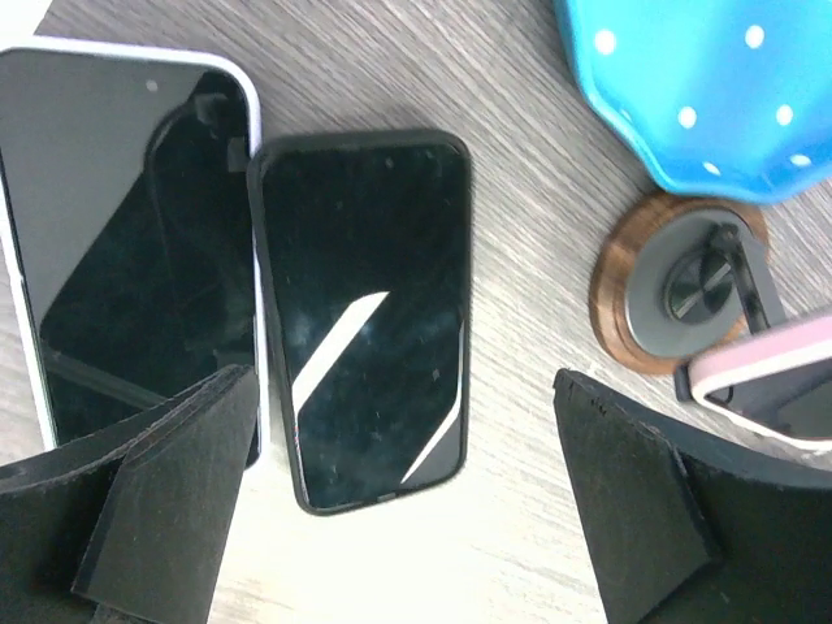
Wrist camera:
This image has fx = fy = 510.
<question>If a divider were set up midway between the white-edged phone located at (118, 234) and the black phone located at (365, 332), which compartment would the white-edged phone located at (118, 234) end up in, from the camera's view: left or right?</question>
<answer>left</answer>
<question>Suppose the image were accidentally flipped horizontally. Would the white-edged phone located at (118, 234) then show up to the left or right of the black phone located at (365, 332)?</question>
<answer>right</answer>
